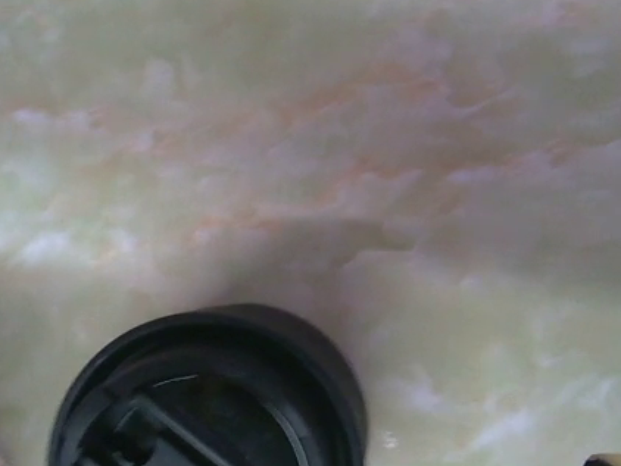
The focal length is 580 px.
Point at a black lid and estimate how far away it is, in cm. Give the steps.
Position in the image: (209, 438)
Edges: (49, 459), (362, 459)
Apparent size = 362 − 49 = 313 px
Actual size ≈ 8.2 cm
Depth = focal length × actual size / apparent size = 580 × 8.2 / 313 = 15.2 cm
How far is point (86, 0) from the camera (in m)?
0.234
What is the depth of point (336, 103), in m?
0.213
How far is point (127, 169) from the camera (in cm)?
22.8
